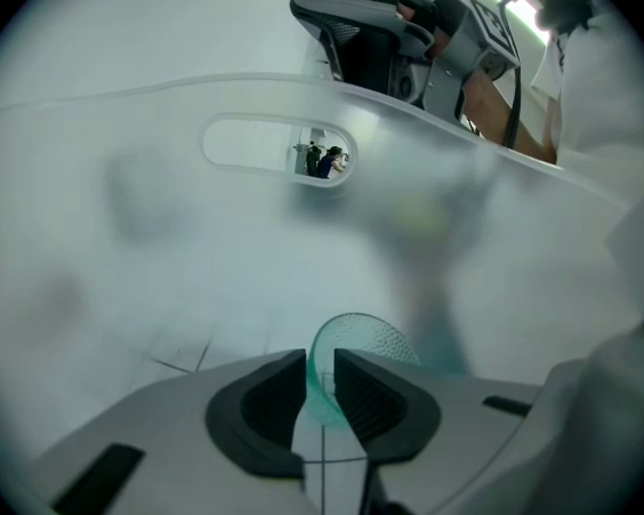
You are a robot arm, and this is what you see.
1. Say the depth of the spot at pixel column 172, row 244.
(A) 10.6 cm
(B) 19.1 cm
(A) 10.6 cm
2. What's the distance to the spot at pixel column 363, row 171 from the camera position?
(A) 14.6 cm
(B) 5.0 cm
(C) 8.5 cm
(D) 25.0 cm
(C) 8.5 cm
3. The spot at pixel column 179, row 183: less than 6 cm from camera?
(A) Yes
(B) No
(B) No
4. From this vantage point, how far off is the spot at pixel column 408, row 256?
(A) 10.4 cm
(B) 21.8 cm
(A) 10.4 cm
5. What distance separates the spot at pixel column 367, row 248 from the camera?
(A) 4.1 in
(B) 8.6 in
(A) 4.1 in
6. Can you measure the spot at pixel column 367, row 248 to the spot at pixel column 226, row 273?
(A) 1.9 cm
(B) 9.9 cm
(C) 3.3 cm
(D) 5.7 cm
(B) 9.9 cm
